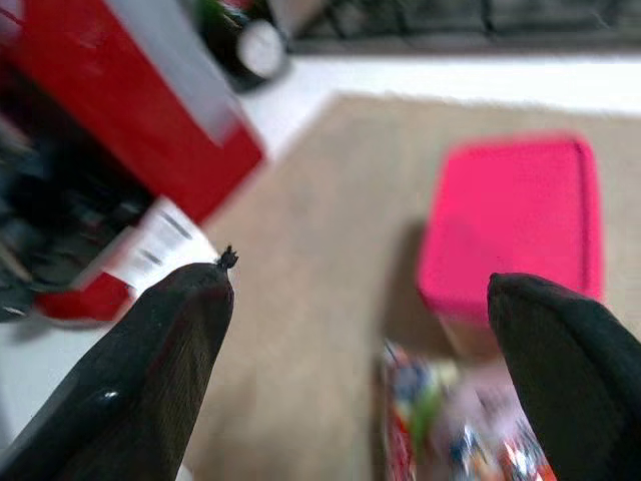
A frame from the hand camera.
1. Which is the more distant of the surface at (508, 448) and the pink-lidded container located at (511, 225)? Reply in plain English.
The pink-lidded container located at (511, 225), by depth.
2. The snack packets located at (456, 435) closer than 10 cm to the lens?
no
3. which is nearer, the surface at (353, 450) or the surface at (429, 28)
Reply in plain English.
That would be the surface at (353, 450).
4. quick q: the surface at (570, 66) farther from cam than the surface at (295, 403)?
yes
